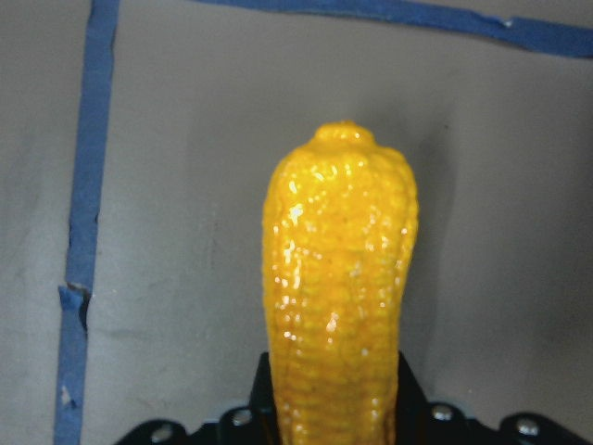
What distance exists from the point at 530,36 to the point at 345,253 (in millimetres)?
98

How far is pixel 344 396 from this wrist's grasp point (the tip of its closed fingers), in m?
0.052

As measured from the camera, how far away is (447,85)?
0.459 feet

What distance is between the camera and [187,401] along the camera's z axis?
0.507ft

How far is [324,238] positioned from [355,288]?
15 millimetres

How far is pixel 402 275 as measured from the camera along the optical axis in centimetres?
11.3

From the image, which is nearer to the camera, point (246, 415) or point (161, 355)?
point (246, 415)

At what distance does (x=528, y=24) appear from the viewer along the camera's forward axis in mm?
137

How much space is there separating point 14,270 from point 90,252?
0.028 m

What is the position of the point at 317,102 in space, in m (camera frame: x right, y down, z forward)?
(0.005, -0.039, 0.141)

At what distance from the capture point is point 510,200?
0.144 meters

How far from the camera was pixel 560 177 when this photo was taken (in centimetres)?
14.3

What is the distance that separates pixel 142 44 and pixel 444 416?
14.2 cm

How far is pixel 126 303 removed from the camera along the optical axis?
151mm

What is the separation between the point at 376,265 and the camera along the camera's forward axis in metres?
0.108

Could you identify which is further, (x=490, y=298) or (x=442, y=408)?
(x=490, y=298)

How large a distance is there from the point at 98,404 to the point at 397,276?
0.395ft

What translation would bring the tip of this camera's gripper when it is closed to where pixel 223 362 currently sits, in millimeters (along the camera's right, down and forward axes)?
(-39, -9, -7)

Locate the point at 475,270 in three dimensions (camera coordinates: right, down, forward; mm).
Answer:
(60, 17, 147)

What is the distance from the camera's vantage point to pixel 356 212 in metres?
0.105

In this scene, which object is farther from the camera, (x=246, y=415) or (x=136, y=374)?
(x=136, y=374)

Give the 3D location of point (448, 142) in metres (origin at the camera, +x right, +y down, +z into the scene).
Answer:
(0.049, -0.026, 0.142)

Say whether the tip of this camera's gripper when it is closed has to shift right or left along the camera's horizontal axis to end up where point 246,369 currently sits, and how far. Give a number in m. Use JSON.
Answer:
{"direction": "left", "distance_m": 0.031}

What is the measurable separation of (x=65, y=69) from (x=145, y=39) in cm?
2.9
